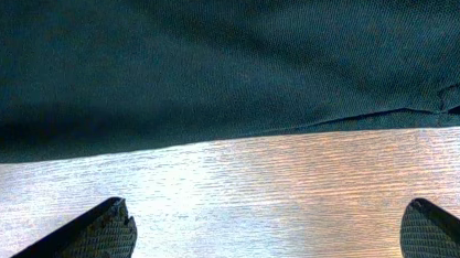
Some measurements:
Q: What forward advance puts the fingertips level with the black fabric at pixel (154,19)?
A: 3.8 in
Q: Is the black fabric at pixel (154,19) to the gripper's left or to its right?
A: left
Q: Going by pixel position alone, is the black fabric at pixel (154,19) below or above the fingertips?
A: above
